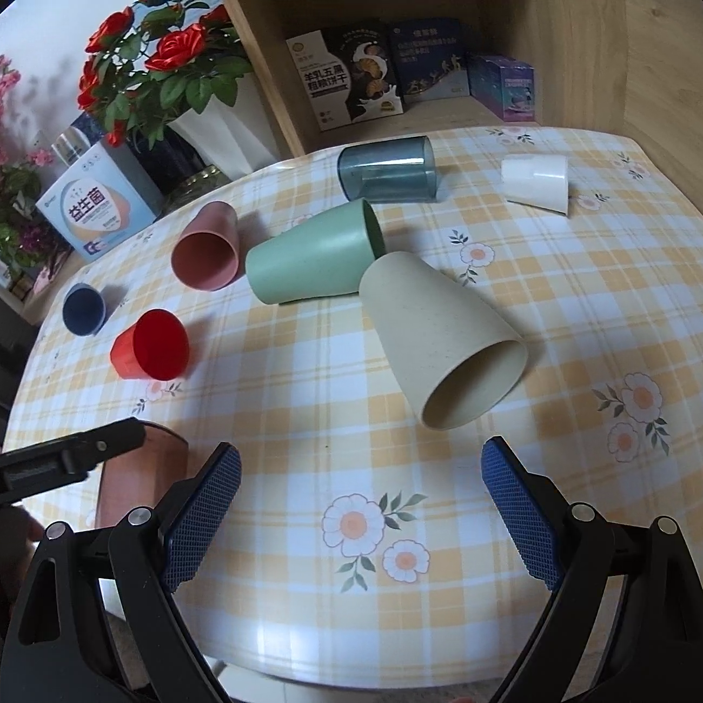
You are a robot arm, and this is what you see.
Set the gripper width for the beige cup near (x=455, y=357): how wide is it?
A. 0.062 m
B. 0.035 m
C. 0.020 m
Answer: A
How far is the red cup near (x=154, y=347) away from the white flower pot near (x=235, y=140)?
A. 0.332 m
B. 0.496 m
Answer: A
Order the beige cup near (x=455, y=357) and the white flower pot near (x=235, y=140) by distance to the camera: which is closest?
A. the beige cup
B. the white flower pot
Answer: A
